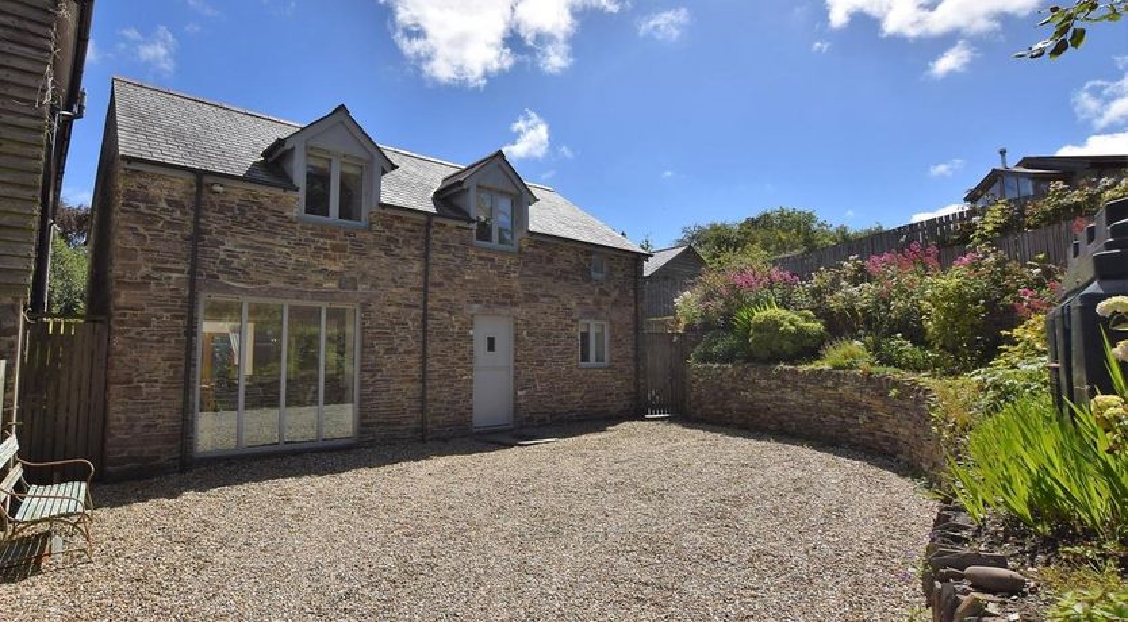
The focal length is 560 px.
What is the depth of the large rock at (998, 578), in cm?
258.8
